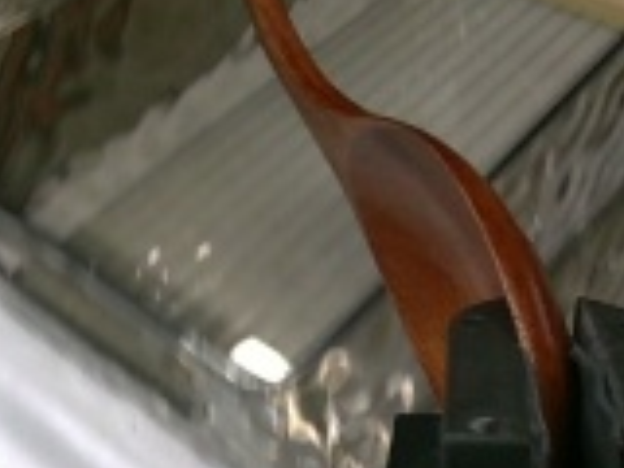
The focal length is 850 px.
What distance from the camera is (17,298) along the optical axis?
261 millimetres

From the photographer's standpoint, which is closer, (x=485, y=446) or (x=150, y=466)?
(x=485, y=446)

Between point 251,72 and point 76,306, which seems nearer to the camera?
point 76,306

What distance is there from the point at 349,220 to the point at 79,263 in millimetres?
118

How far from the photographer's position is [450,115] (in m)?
0.32

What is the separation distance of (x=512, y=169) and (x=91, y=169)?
0.17 m

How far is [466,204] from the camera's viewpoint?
4.63 inches

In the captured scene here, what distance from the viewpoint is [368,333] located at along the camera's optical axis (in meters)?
0.18

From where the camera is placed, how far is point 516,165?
0.20 m

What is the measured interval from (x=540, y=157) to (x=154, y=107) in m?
0.16

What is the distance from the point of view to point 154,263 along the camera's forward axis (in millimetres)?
296

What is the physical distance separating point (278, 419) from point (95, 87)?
0.529 ft

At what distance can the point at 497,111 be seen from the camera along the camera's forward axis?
32.2cm

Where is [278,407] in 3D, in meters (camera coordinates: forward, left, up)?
(0.170, 0.006, -0.035)

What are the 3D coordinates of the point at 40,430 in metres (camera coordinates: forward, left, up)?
(0.259, 0.077, -0.058)

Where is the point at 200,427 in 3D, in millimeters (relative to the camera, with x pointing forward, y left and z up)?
(220, 27, -49)

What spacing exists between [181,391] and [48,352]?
0.08m

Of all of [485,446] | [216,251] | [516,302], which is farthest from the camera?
[216,251]

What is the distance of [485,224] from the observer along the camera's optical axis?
0.371 feet

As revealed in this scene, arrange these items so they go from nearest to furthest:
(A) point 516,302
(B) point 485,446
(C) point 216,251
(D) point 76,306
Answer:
(B) point 485,446 → (A) point 516,302 → (D) point 76,306 → (C) point 216,251

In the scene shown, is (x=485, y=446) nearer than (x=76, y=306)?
Yes

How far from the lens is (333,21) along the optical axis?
36.9cm

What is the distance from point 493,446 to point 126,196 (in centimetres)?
26.4
